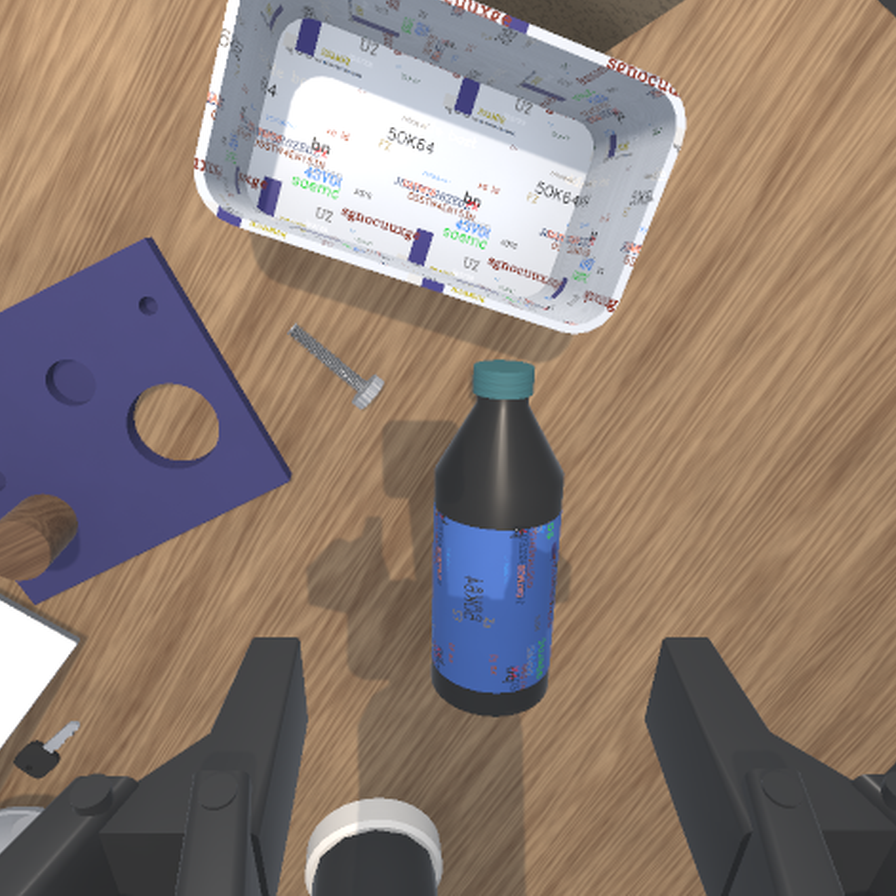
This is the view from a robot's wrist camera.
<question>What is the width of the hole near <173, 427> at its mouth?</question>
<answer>Roughly 5 cm</answer>
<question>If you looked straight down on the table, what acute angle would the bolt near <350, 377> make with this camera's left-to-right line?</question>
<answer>Roughly 43°</answer>
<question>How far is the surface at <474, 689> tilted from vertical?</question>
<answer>Roughly 65°</answer>
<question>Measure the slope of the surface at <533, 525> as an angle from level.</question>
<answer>Roughly 22°</answer>
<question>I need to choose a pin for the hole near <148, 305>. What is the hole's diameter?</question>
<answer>Roughly 1 cm</answer>
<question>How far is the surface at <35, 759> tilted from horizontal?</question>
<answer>Roughly 2°</answer>
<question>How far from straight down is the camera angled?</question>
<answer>Roughly 20°</answer>
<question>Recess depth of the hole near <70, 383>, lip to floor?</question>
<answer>Roughly 1 cm</answer>
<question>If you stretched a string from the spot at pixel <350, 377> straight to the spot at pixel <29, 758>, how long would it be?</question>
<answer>Roughly 31 cm</answer>
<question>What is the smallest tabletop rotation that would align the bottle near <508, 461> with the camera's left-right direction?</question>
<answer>Roughly 89°</answer>
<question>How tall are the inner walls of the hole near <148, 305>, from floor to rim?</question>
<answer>Roughly 1 cm</answer>
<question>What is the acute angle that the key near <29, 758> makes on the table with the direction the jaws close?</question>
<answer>Roughly 42°</answer>
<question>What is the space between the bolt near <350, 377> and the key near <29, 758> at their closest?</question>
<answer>Roughly 26 cm</answer>
